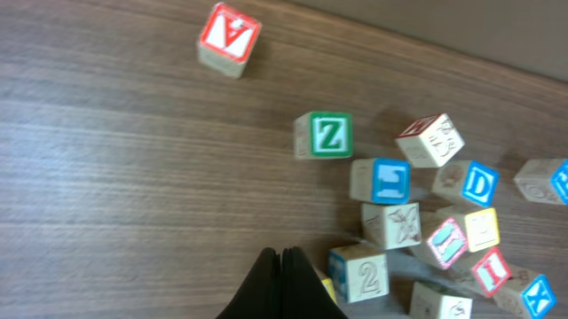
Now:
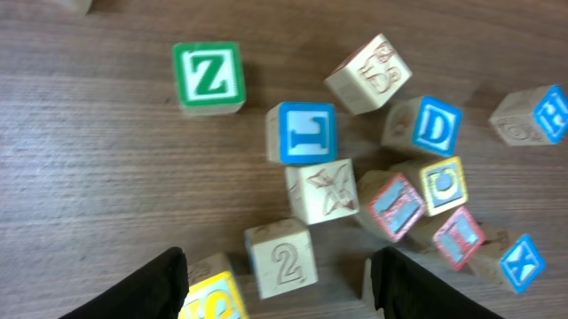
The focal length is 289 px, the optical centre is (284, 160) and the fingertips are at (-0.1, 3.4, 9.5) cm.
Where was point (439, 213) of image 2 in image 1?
[477, 251]
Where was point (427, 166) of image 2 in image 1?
[470, 213]
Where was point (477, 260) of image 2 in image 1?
[501, 291]
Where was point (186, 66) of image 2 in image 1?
[316, 128]
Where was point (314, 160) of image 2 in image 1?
[393, 202]
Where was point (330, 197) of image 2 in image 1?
[402, 230]
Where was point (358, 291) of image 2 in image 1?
[407, 308]
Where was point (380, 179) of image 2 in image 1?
[434, 219]
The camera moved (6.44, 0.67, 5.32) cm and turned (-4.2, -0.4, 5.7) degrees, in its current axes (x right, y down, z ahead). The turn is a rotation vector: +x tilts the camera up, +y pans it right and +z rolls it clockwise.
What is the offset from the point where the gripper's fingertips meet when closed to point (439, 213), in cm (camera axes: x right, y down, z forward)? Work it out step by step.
In image 1: (477, 251)
Lens distortion: small
Corrected for the turn = (477, 251) rotated by (4.2, 0.4, -5.7) degrees = (483, 209)
Disparity in x = 483 - 439 = 44 px
Pixels from centre = 483 - 284 = 199 px
Depth = (focal length · move right - pixels from centre · move ahead) / disparity = (289 · 6.44 - 199 · 5.32) / 44 = (1861.16 - 1058.68) / 44 = 802.48 / 44 = 18.2 cm
Right of the camera ≈ 9.9 cm
Down from the camera ≈ 3.4 cm
Offset = (right, down, depth) - fingertips = (9.9, 3.4, 18.2) - (-0.1, 3.4, 9.5) = (10.0, 0.0, 8.7) cm
Between the fingers? no
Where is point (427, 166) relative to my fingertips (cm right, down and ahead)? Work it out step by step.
In image 1: (470, 213)
Lens distortion: small
Corrected for the turn = (470, 213) rotated by (4.2, 0.4, -5.7) degrees = (475, 173)
Disparity in x = 475 - 427 = 48 px
Pixels from centre = 475 - 284 = 191 px
Depth = (focal length · move right - pixels from centre · move ahead) / disparity = (289 · 6.44 - 191 · 5.32) / 48 = (1861.16 - 1016.12) / 48 = 845.04 / 48 = 17.6 cm
Right of the camera = (x - centre x) · depth / focal length = (427 - 284) · 17.6 / 289 = 8.7 cm
Down from the camera = (y - centre y) · depth / focal length = (166 - 160) · 17.6 / 289 = 0.4 cm
Offset = (right, down, depth) - fingertips = (8.7, 0.4, 17.6) - (-0.1, 3.4, 9.5) = (8.8, -3.0, 8.1) cm
Between the fingers? no
